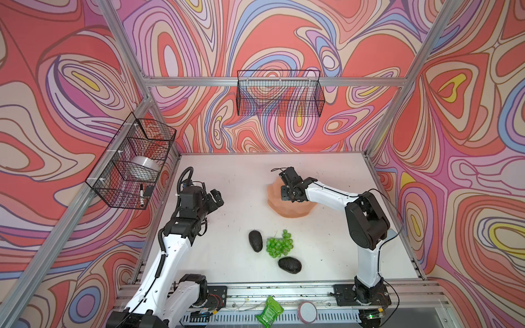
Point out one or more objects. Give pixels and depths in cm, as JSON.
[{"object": "dark avocado lying front", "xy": [291, 265], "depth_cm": 77.4}, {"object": "green fake grape bunch", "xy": [276, 248], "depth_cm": 80.5}, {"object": "dark avocado upright", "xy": [255, 239], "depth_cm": 84.0}, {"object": "white tape roll", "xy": [148, 165], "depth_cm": 73.7}, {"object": "round white pink disc", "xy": [308, 312], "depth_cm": 67.3}]
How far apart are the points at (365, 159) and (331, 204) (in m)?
0.780
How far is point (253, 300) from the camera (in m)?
0.743
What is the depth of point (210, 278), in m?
0.835
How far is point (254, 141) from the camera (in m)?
1.215
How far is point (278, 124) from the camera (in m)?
1.137
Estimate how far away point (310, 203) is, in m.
0.977
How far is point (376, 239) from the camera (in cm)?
52.6
